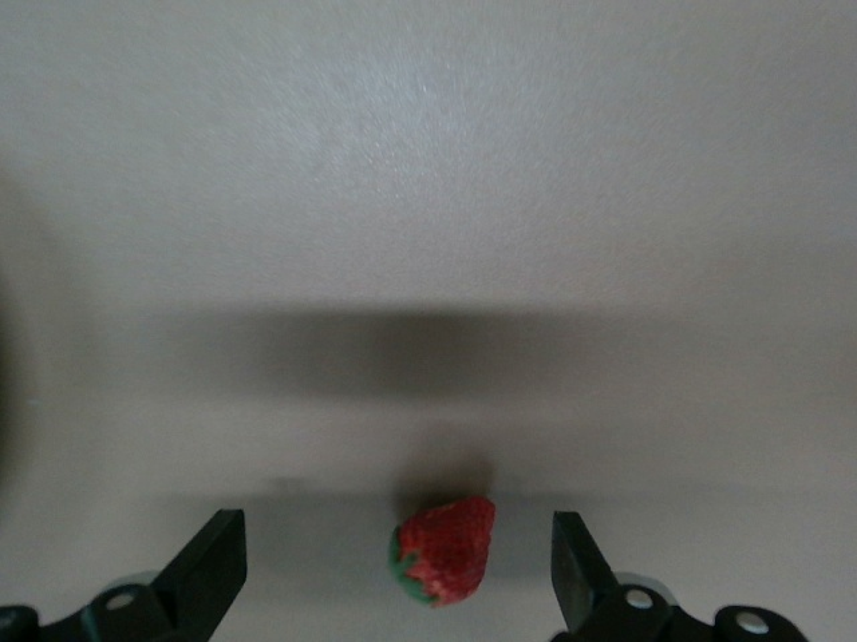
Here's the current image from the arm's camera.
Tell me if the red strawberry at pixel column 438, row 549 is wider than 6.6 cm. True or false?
false

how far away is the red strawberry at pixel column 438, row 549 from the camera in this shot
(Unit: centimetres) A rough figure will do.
approximately 15 cm

